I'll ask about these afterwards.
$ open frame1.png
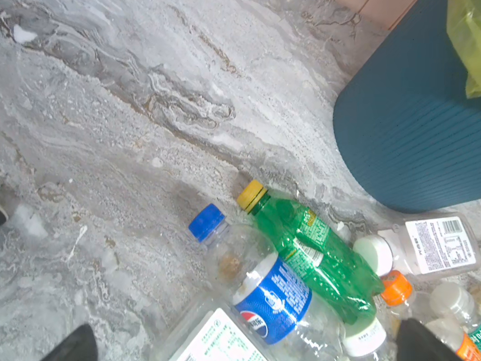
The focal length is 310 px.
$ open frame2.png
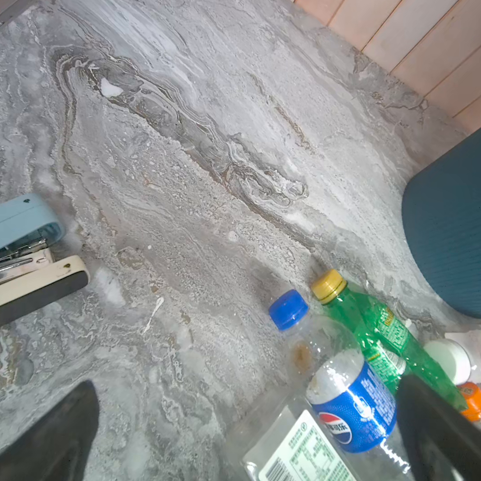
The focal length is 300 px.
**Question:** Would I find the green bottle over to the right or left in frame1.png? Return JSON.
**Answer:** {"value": "right"}

